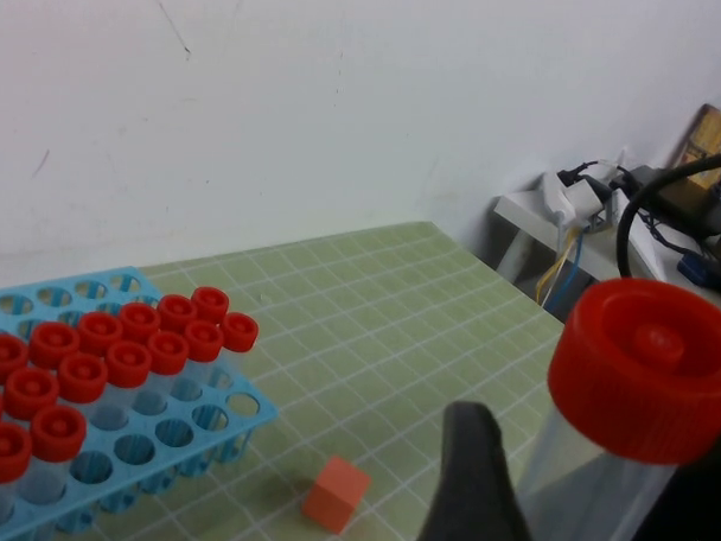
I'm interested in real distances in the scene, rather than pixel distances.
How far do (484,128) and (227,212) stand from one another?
0.454m

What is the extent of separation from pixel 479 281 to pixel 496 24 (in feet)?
1.104

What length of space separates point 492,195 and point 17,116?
2.713 feet

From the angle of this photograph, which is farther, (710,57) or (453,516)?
(710,57)

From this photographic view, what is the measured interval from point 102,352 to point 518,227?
942 millimetres

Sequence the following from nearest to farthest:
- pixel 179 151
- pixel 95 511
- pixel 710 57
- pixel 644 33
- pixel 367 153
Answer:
pixel 95 511, pixel 179 151, pixel 367 153, pixel 644 33, pixel 710 57

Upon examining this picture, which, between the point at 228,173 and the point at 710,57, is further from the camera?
the point at 710,57

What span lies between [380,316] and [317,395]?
182 millimetres

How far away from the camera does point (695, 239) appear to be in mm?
1320

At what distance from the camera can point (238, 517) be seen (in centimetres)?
51.1

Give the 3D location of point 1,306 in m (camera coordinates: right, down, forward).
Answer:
(-0.269, 0.027, 0.544)

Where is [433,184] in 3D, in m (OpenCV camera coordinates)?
(0.105, -0.124, 1.034)

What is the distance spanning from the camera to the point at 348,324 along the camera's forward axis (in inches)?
30.42

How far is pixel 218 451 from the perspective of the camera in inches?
21.19

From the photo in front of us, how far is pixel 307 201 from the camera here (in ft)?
2.755

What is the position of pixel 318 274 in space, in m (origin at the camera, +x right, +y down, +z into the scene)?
(-0.049, 0.005, 0.833)

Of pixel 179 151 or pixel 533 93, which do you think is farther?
pixel 533 93

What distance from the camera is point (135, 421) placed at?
481 mm

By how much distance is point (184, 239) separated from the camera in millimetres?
728

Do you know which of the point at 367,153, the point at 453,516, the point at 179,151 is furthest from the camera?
the point at 367,153

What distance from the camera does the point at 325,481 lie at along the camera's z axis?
1.728ft

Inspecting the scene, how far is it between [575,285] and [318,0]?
30.41 inches

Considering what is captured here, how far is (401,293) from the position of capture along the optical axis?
0.879 metres
